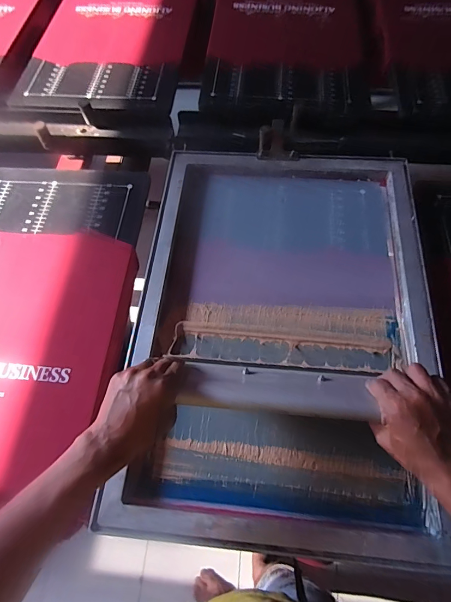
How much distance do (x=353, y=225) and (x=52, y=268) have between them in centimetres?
55.7

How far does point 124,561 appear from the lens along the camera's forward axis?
1.107 m

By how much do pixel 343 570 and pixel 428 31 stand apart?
1.516m

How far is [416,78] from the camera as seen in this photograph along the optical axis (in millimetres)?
827

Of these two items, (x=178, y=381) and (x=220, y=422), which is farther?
(x=220, y=422)

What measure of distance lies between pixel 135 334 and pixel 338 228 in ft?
1.346

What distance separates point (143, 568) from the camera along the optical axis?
1.097m

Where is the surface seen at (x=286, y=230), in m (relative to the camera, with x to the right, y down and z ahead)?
(0.116, -0.133, 0.670)

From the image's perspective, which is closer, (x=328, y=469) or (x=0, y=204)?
(x=328, y=469)

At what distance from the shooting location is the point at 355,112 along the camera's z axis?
0.786 meters

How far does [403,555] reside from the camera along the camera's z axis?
43.7 centimetres

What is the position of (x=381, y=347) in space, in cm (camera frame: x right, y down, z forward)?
(24.4, 7.2, 55.3)

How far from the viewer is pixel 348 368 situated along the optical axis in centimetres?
52.0

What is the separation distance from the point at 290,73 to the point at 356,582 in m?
1.403

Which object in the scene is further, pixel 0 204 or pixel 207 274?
pixel 0 204

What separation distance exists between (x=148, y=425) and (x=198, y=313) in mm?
241

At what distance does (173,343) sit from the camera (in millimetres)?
567

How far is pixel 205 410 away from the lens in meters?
0.530

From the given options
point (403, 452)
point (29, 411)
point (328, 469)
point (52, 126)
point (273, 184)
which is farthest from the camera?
point (52, 126)

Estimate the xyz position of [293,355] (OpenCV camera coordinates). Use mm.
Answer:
(104, 82, 545)

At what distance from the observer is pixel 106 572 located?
3.592 feet

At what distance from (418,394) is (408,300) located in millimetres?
236

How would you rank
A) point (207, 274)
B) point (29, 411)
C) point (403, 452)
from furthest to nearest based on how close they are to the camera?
point (207, 274) > point (29, 411) > point (403, 452)
